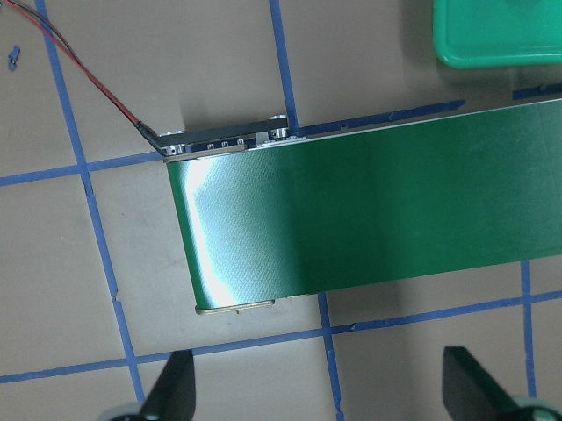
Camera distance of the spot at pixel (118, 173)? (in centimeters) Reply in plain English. From where the picture was taken, the spot at pixel (118, 173) is about 45.3 cm away.
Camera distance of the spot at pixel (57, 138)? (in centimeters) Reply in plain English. From where the picture was taken, the spot at pixel (57, 138) is about 44.6 cm away.
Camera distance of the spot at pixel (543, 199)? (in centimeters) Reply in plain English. From where the picture was taken, the spot at pixel (543, 199) is about 38.8 cm away.
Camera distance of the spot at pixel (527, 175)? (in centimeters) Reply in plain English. From where the picture was taken, the spot at pixel (527, 175) is about 38.4 cm away.
